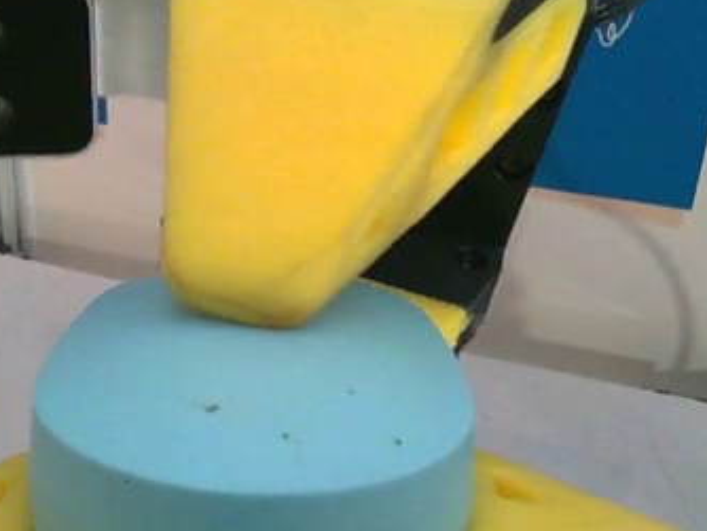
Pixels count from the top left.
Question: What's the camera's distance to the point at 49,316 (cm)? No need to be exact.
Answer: Somewhere near 71 cm.

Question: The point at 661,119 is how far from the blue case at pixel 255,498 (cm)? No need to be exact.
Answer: Straight line: 67 cm.

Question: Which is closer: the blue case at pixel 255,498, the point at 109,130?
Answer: I'd say the blue case at pixel 255,498.

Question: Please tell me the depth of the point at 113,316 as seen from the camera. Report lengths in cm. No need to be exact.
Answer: That's 8 cm.

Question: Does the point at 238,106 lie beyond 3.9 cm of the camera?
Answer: Yes.

